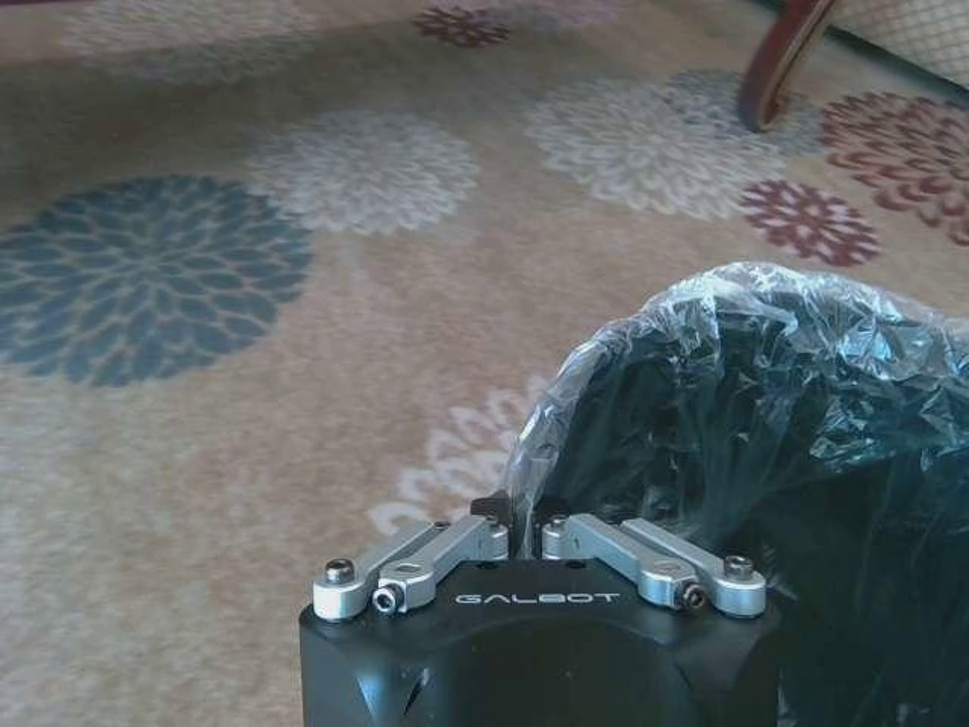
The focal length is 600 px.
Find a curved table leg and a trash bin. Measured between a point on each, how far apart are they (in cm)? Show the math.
Curved table leg: pixel (762, 84), depth ≈ 102.0 cm
Trash bin: pixel (803, 374), depth ≈ 23.5 cm
Offset in the image plane ≈ 60.6 cm
Depth offset = 102.0 - 23.5 = 78.5 cm
Straight-line distance = √(offset in the image plane² + depth offset²) = √(60.6² + 78.5²) = 99.2 cm
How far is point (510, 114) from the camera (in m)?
1.039
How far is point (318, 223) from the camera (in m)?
0.797
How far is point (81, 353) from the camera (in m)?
0.621
